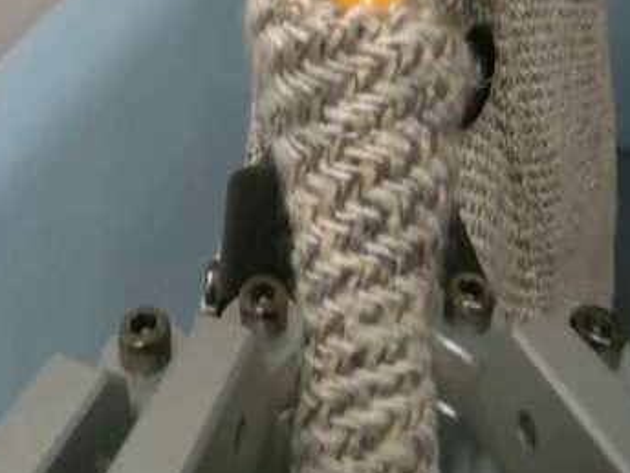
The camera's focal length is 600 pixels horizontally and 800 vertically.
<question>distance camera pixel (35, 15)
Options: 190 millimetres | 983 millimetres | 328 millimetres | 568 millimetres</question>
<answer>568 millimetres</answer>
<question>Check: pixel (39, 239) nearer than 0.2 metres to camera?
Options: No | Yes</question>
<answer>No</answer>
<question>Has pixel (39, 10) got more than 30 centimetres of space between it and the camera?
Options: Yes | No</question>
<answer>Yes</answer>
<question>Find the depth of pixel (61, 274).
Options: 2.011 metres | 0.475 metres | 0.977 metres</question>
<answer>0.475 metres</answer>
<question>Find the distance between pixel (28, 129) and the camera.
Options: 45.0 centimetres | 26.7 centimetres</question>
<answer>45.0 centimetres</answer>
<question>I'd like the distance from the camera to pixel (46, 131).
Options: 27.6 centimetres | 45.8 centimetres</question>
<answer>45.8 centimetres</answer>
